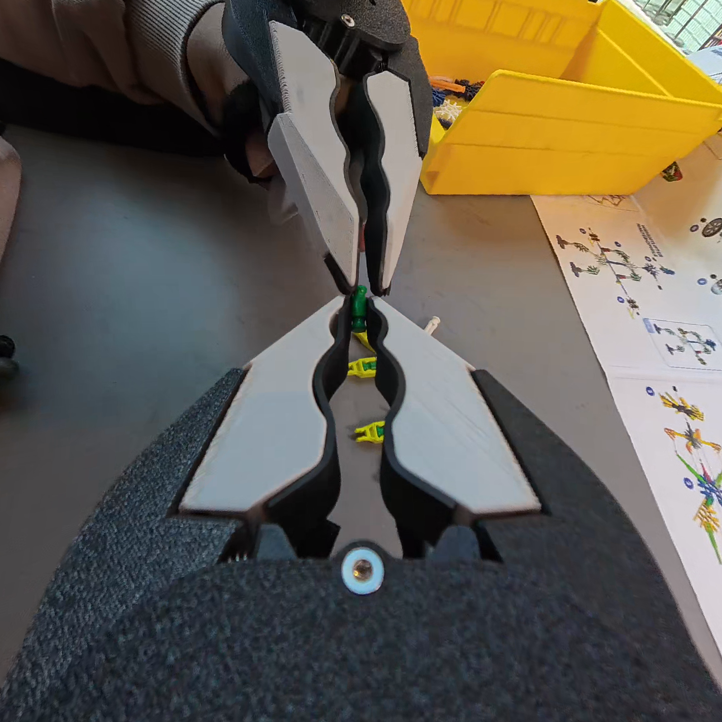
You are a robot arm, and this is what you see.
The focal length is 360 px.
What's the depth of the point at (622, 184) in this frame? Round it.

0.36 m

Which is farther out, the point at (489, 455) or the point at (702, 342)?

the point at (702, 342)

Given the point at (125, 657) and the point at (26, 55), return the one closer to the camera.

the point at (125, 657)

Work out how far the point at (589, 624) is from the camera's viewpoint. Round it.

0.05 m

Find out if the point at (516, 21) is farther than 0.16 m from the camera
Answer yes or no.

yes

